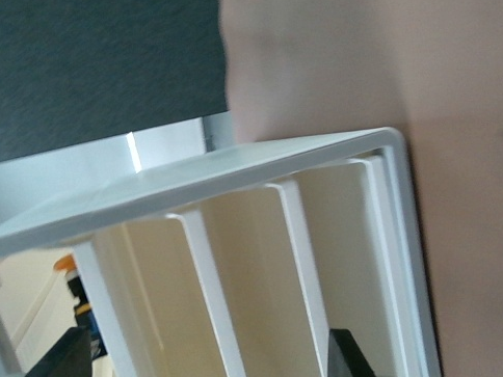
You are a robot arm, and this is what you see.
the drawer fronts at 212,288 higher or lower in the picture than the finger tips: higher
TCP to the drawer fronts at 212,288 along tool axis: 9.2 centimetres
